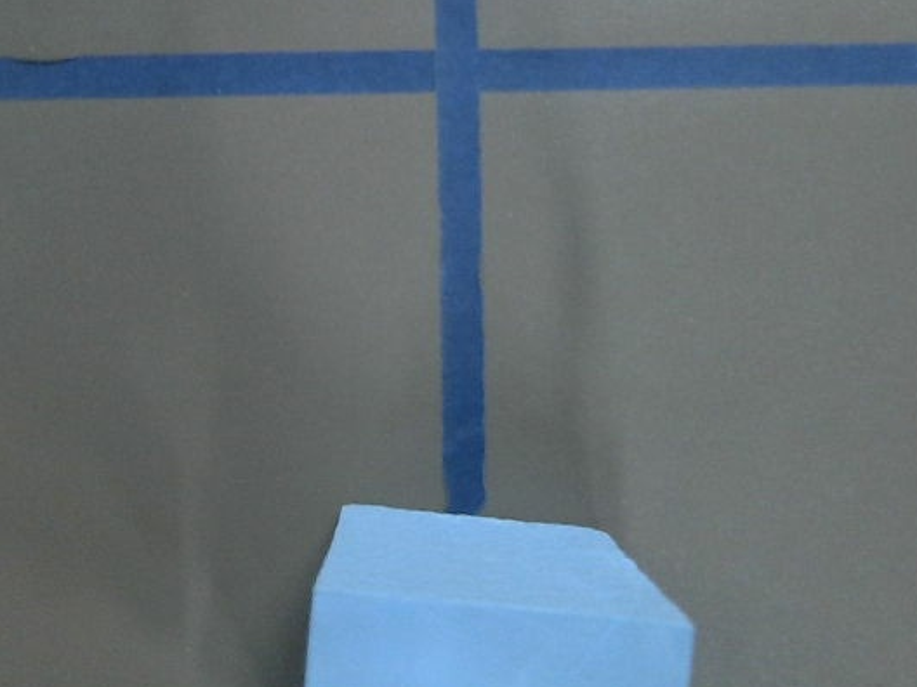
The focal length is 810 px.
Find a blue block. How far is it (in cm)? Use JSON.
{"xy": [440, 611], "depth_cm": 12.5}
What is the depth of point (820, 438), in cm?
18.7
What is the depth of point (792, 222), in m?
0.188
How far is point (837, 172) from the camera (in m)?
0.188
